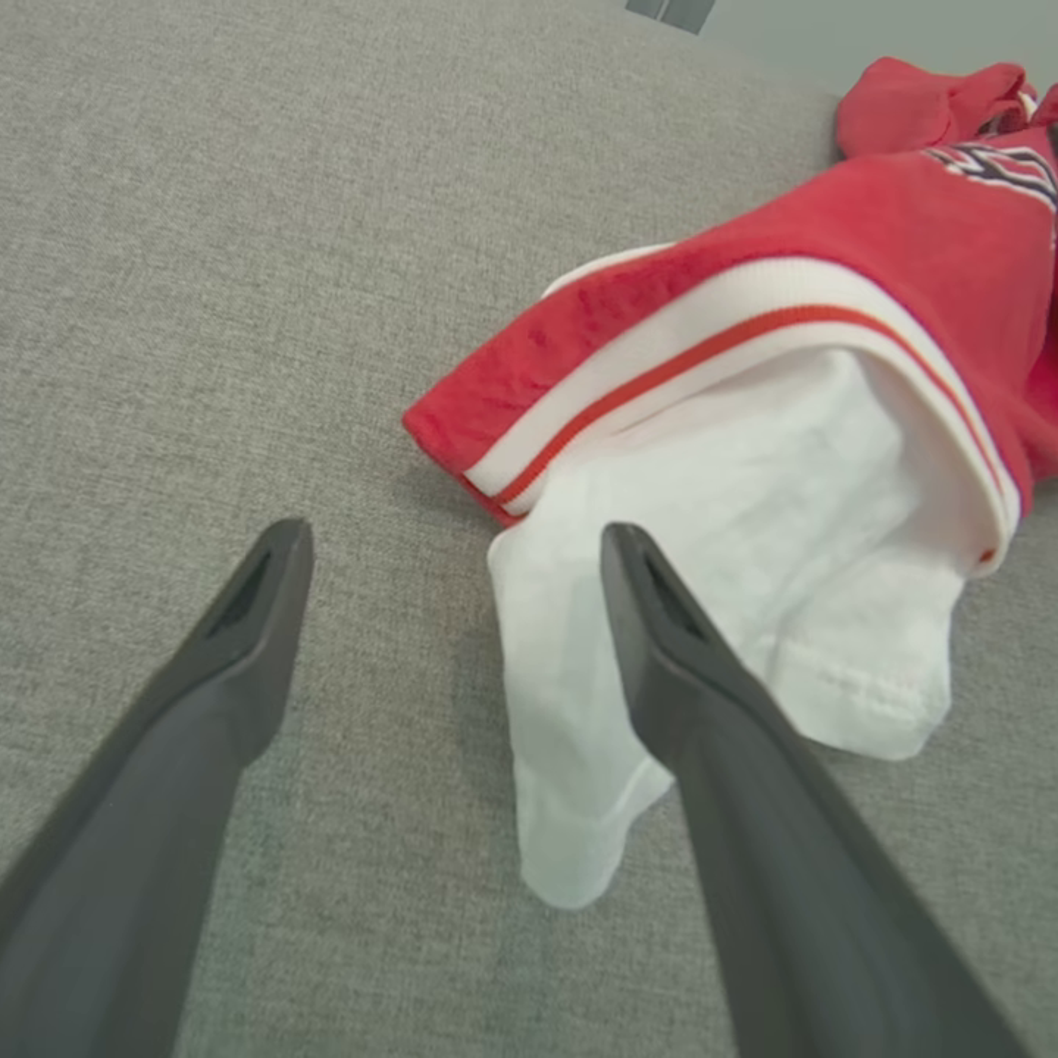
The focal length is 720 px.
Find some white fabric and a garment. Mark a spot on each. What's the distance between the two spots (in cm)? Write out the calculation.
White fabric: pixel (797, 482), depth ~ 11.6 cm
Garment: pixel (797, 387), depth ~ 11.6 cm
Difference in the image plane ~ 1.6 cm
Depth difference = 11.6 - 11.6 = 0.0 cm
Total distance = sqrt(difference in the image plane**2 + depth difference**2) = sqrt(1.6**2 + 0.0**2) = 1.6 cm
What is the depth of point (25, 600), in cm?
14.0
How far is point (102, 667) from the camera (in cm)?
13.8
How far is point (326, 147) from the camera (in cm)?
22.1
